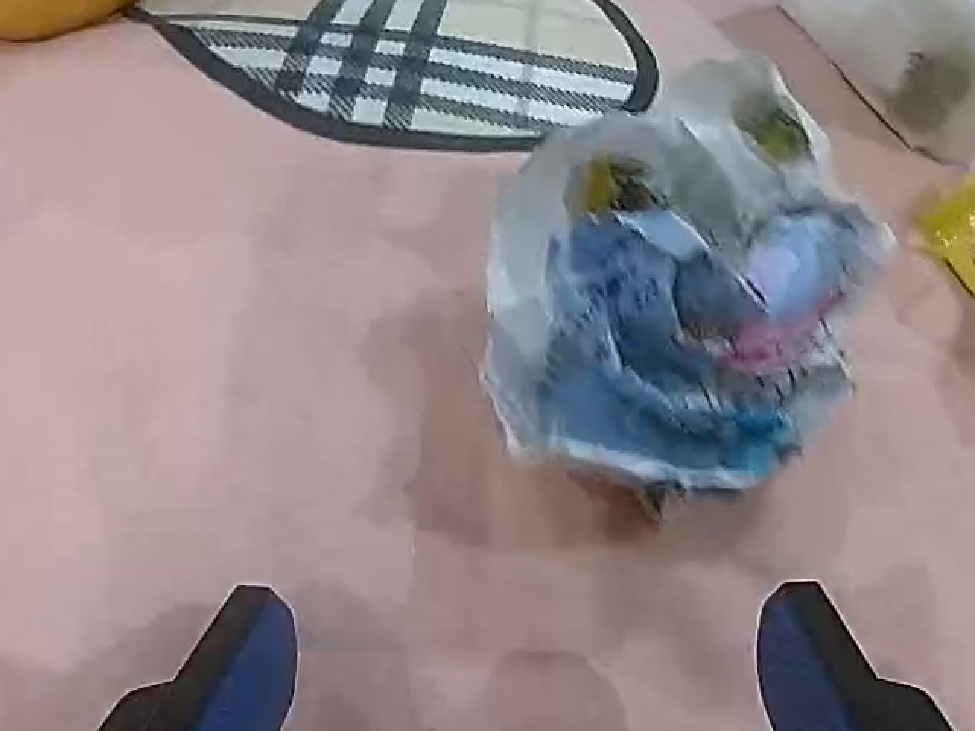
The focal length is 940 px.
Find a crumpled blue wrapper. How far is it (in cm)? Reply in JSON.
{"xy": [686, 307], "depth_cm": 14.0}
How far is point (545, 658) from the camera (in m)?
0.135
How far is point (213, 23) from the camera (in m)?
0.202
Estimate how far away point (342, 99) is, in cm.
19.4
